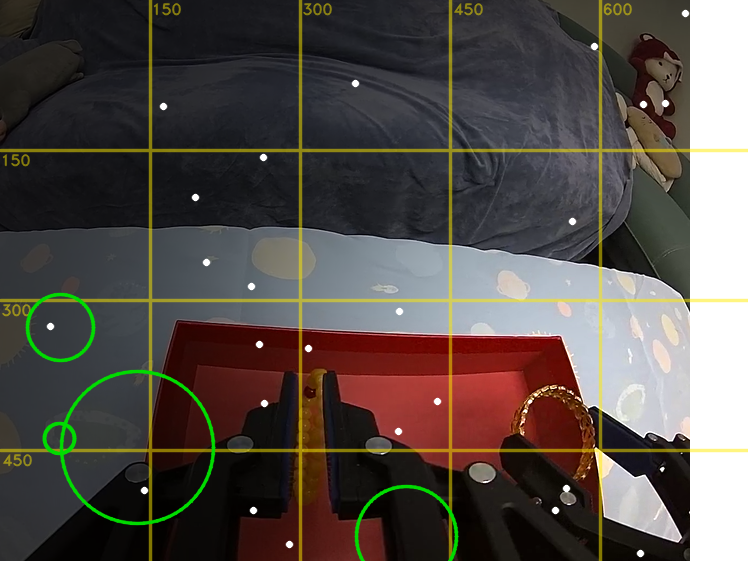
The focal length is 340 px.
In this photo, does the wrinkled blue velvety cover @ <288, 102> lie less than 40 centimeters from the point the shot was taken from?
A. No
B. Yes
A. No

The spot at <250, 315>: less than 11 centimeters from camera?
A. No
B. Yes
A. No

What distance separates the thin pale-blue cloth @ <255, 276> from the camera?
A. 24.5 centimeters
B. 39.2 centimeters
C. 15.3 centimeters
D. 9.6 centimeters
A. 24.5 centimeters

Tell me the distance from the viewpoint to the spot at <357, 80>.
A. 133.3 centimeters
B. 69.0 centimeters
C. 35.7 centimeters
B. 69.0 centimeters

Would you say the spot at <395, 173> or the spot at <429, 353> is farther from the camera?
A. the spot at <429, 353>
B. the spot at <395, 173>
B. the spot at <395, 173>

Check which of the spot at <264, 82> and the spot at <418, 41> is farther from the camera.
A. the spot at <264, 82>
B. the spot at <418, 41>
B. the spot at <418, 41>

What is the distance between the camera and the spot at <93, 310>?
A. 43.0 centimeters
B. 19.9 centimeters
B. 19.9 centimeters

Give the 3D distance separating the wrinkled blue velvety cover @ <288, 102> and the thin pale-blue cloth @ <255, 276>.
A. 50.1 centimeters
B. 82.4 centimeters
A. 50.1 centimeters

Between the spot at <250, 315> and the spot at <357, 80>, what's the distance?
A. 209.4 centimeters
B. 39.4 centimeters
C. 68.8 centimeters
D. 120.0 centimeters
C. 68.8 centimeters

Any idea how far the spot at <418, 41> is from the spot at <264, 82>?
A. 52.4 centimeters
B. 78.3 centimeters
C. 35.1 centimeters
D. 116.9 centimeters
A. 52.4 centimeters

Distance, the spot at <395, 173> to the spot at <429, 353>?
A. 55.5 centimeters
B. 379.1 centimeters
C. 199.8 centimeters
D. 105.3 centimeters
A. 55.5 centimeters

